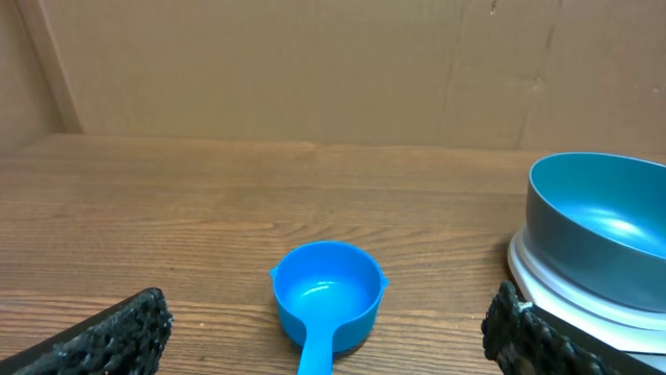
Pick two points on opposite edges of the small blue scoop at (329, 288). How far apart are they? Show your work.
Real size ≈ 9.1 cm
Edges: (314, 243), (350, 348)
Size in pixels = √((350 − 314)² + (348 − 243)²) = 111 px
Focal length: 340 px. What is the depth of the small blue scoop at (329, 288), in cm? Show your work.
Distance = focal length × real size / size in pixels = 340 × 9.1 / 111 = 27.9 cm
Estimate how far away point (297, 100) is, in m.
0.583
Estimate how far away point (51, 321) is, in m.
0.280
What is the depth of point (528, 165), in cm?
54.8
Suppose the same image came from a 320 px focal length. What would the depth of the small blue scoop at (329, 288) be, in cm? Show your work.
Distance = focal length × real size / size in pixels = 320 × 9.1 / 111 = 26.2 cm
